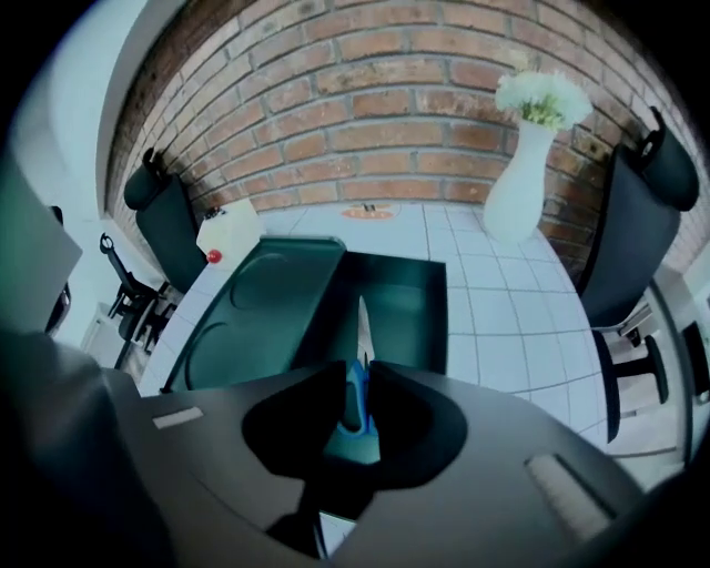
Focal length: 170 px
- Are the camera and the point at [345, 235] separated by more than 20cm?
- Yes.
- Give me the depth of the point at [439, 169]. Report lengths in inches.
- Around 11.2in.
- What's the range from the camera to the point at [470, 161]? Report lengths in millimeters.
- Around 251mm.
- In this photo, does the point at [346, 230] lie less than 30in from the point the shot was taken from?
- Yes.
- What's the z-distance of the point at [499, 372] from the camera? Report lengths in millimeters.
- Around 141mm.
